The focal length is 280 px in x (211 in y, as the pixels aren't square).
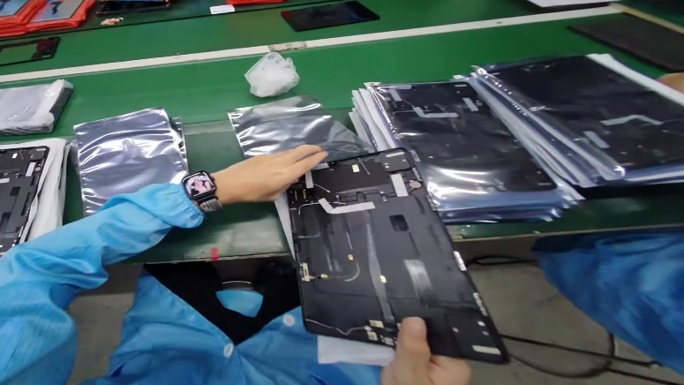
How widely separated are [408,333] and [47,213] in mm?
509

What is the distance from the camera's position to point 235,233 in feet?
1.547

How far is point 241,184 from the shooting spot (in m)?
0.336

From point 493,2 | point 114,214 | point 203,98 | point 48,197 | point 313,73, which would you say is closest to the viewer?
point 114,214

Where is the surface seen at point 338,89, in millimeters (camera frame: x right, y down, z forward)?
(11, -368, 795)

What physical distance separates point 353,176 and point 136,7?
1.139m

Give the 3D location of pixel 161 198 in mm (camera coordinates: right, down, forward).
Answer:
(-200, 21, 298)

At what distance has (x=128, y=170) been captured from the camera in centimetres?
40.5

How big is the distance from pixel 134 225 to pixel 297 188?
0.789ft

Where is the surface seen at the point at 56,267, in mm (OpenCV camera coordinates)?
(-286, 120, 237)

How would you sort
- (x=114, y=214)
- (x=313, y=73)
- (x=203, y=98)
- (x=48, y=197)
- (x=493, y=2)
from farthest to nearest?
(x=493, y=2) > (x=313, y=73) > (x=203, y=98) > (x=48, y=197) > (x=114, y=214)

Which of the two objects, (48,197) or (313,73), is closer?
(48,197)

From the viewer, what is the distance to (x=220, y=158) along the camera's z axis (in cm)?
48.8

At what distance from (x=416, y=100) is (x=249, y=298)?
62.7 centimetres

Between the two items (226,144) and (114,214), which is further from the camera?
(226,144)

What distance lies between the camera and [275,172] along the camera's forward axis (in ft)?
1.152

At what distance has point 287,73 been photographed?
55.1 centimetres

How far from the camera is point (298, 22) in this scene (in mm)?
777

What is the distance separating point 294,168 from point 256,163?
0.158 feet

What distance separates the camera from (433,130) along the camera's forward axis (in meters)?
0.537

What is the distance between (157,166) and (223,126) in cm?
17.7

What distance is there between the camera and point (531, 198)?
535mm
